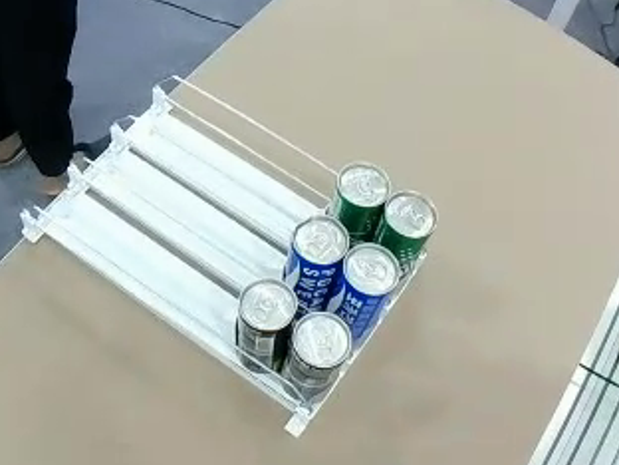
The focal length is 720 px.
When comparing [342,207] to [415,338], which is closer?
[342,207]

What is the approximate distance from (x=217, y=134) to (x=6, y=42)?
27.90 inches

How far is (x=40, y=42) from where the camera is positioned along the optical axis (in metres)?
1.328

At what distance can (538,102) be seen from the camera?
0.976 meters

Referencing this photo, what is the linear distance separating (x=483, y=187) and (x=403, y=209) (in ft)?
0.817

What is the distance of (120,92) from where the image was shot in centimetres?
203.6

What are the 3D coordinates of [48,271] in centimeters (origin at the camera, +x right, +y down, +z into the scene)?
(-28.4, 3.9, 74.2)

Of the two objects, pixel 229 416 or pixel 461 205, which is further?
pixel 461 205

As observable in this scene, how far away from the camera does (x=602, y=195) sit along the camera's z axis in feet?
2.978

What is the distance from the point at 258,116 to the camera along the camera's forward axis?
885 mm

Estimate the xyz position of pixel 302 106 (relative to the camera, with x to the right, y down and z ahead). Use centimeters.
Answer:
(-0.7, -16.1, 90.4)

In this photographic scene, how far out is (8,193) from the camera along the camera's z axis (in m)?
1.808

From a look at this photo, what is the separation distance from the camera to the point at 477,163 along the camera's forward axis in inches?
35.34

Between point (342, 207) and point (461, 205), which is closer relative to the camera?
point (342, 207)

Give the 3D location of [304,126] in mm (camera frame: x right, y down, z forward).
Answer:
(-5, -133, 886)

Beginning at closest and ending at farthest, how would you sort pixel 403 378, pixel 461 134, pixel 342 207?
pixel 342 207 → pixel 403 378 → pixel 461 134

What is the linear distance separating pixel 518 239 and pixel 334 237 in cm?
31.0

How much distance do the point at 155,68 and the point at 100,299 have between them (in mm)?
1497

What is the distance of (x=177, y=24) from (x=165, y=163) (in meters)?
1.516

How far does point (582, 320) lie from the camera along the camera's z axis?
0.807 meters

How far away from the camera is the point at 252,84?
910 millimetres

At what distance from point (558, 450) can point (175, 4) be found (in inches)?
74.07

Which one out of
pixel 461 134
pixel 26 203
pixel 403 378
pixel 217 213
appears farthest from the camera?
pixel 26 203
